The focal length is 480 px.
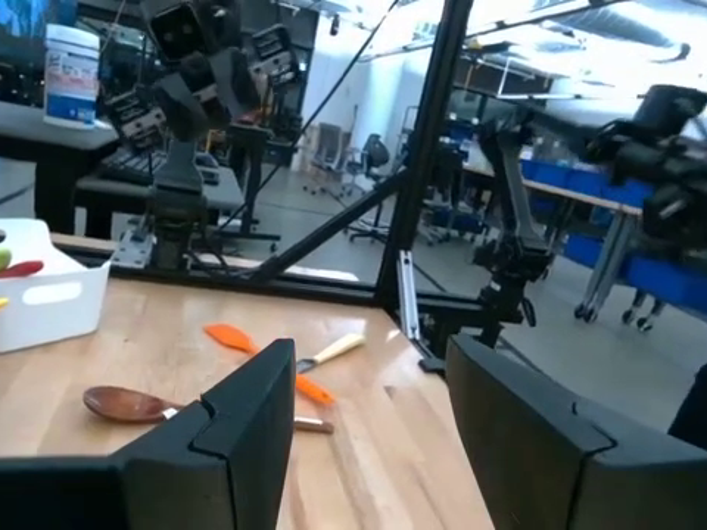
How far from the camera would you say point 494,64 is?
5.233m

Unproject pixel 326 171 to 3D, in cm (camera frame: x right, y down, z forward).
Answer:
(-31.7, -105.8, 541.2)

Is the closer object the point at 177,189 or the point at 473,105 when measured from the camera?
the point at 177,189

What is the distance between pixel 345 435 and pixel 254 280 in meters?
0.360

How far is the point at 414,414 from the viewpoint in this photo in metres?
0.522

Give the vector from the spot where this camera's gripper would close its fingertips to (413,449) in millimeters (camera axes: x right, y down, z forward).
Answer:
(53, 157, 349)

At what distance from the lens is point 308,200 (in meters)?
5.322

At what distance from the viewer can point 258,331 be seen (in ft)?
2.047

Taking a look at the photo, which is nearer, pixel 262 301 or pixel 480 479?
pixel 480 479

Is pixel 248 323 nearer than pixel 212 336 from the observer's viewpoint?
No

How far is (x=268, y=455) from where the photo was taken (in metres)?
0.077

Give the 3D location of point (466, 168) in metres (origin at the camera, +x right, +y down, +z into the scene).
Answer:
(1.226, -1.057, 5.328)

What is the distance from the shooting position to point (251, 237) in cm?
397.0

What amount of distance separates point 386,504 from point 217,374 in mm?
223

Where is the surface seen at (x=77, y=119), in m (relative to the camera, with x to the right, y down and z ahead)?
(-0.647, -0.340, 1.074)

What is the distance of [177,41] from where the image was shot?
0.428 metres

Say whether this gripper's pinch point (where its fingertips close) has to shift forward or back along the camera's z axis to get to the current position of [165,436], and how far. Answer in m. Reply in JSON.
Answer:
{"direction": "back", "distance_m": 0.048}

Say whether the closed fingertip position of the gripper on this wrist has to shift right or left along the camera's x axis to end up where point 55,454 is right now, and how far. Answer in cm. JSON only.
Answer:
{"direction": "left", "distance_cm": 22.8}

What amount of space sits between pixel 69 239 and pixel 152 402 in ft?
1.699

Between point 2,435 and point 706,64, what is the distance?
19.232 ft

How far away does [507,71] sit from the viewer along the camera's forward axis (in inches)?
207.39

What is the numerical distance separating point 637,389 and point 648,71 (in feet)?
11.305

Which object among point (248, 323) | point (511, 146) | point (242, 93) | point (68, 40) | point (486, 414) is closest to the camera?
point (486, 414)

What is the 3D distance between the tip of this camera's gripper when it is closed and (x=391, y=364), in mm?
528

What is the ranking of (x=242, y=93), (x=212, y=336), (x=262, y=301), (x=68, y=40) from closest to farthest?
(x=242, y=93), (x=212, y=336), (x=262, y=301), (x=68, y=40)

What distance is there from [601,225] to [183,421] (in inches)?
199.94

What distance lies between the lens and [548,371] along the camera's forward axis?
2939 millimetres
